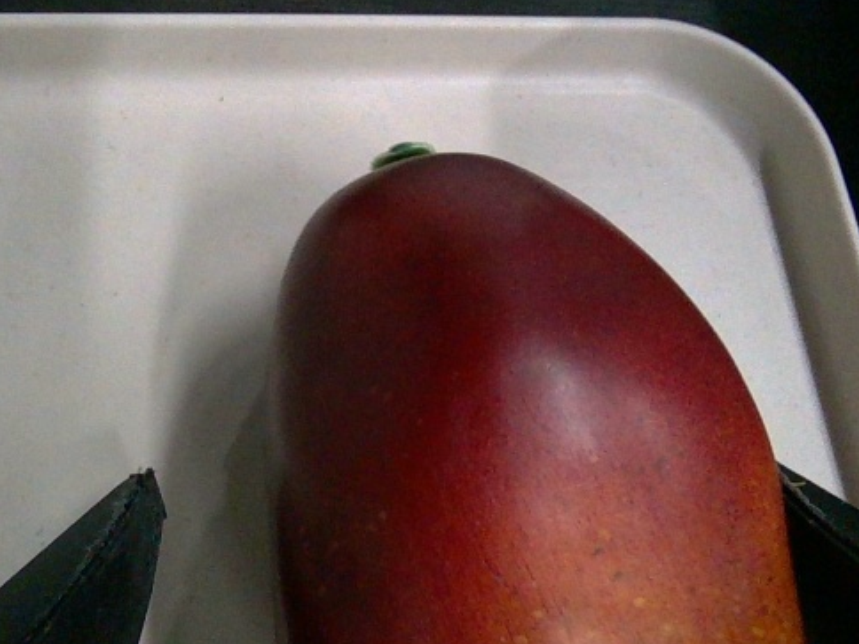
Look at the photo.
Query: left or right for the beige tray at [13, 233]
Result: left
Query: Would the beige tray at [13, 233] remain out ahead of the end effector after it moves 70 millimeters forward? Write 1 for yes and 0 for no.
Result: 0
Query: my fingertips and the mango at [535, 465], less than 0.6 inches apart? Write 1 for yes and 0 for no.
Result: 0
